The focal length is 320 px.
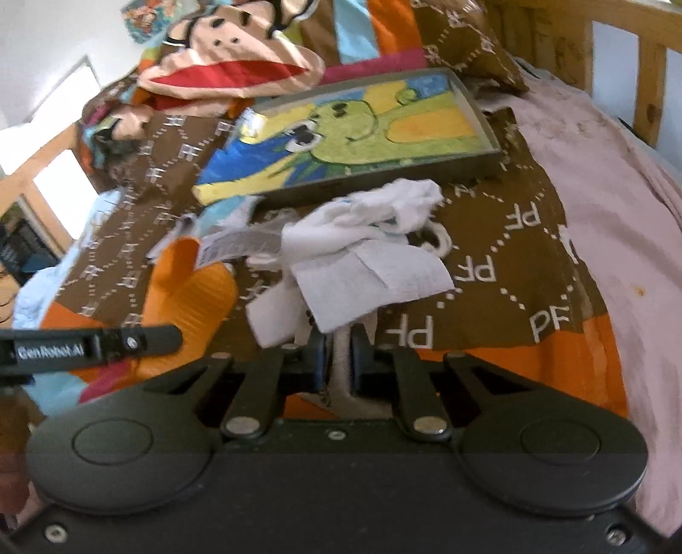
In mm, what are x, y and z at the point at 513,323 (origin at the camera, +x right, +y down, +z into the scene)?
(123, 44, 199)

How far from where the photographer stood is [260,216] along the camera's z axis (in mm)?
336

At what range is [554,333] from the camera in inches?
6.90

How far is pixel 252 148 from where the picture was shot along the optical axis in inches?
18.09

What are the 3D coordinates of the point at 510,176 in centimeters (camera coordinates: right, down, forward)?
(18.1, -9.0, 29.6)

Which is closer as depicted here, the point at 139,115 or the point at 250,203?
the point at 250,203

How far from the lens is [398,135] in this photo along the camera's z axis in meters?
0.393

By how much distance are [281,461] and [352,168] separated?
0.350m

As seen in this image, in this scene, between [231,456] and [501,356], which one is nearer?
[231,456]

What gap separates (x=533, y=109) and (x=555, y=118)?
4.3cm

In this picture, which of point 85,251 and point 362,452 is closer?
point 362,452

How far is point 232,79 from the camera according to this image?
45.4 cm

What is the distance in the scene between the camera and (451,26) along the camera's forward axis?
0.366 m

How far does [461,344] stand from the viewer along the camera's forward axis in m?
0.199

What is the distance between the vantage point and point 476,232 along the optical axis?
262mm

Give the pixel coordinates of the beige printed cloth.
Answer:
(341, 366)

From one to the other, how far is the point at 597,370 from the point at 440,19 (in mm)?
493

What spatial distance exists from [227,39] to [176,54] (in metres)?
0.098
